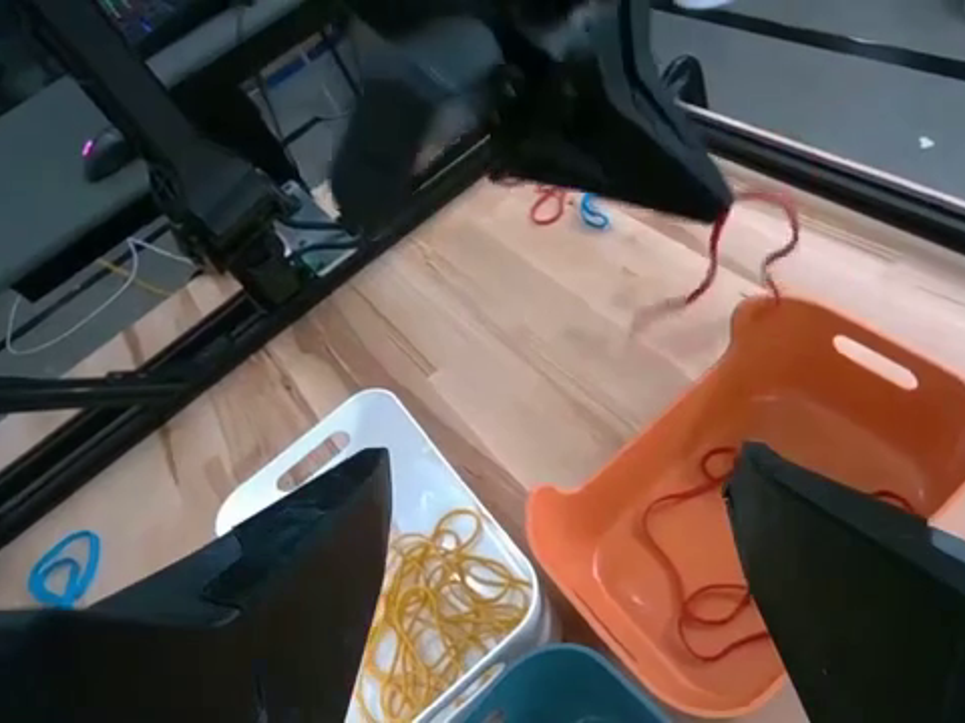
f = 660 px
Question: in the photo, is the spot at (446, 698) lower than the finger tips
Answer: Yes.

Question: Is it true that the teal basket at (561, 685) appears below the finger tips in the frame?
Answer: Yes.

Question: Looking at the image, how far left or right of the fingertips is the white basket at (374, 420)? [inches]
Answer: 3.9 inches left to line up with the white basket at (374, 420).

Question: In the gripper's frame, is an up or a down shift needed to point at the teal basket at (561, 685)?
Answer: In the gripper's frame, the vertical direction toward the teal basket at (561, 685) is down.

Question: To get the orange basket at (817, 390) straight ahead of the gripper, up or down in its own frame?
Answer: To aim directly at the orange basket at (817, 390), the end effector must shift, in its own frame, down.

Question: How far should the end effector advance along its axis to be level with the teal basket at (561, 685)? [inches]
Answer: Approx. 5.5 inches.

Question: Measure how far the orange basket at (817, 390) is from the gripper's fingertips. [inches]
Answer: About 13.2 inches.

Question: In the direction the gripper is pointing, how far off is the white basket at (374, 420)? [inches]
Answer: 11.7 inches more.

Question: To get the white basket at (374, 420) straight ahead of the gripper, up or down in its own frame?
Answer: To aim directly at the white basket at (374, 420), the end effector must shift, in its own frame, down.

